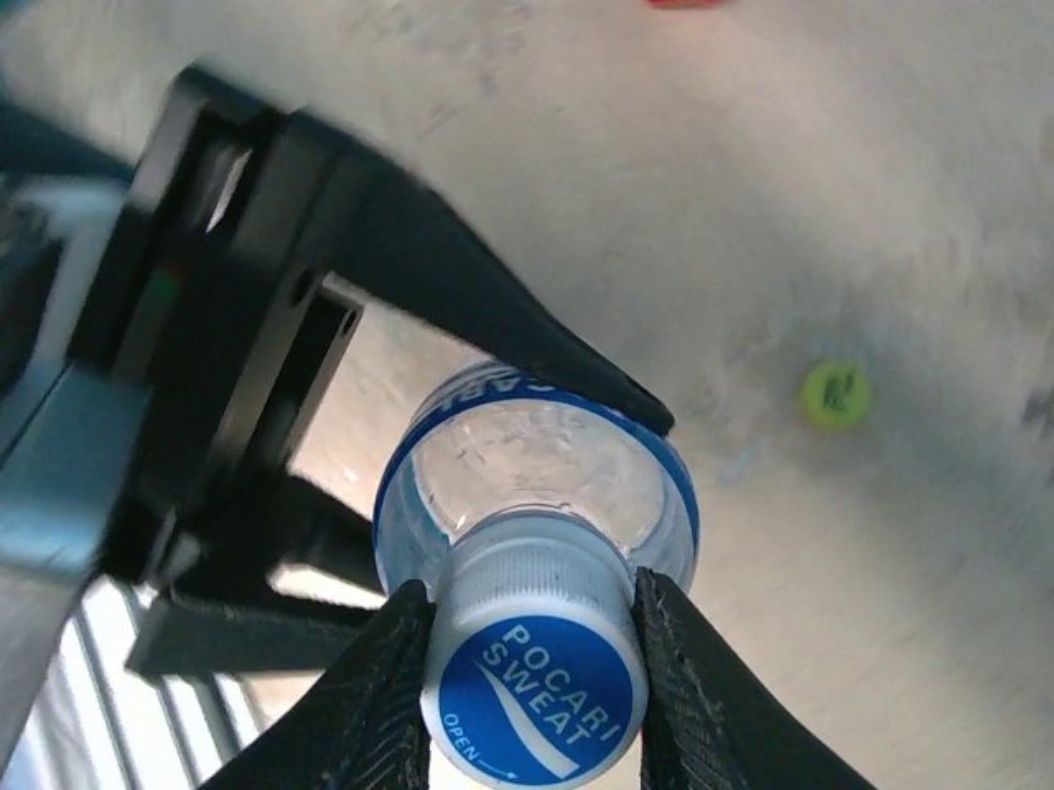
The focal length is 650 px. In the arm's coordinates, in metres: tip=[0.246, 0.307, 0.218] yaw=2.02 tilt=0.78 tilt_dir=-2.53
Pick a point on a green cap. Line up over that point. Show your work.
Green cap: at (835, 395)
Going straight down, the gripper lands at: (612, 588)
Error right in the image: about 0.107 m
Error up in the image: about 0.086 m
Image right, in the arm's axes = (cos(yaw), sin(yaw)) = (cos(2.02), sin(2.02)) = (-0.434, 0.901)
Image up, in the arm's axes = (-sin(yaw), cos(yaw)) = (-0.901, -0.434)
Move = error right * image right + error up * image up = 0.107 * (-0.434, 0.901) + 0.086 * (-0.901, -0.434) = (-0.124, 0.059) m
New position = tip + move = (0.246, 0.307) + (-0.124, 0.059) = (0.122, 0.366) m
Distance to move = sqrt((-0.124)^2 + 0.059^2) = 0.137 m
Lined up to begin with (within 0.02 m)? 0.137 >= 0.02, so no
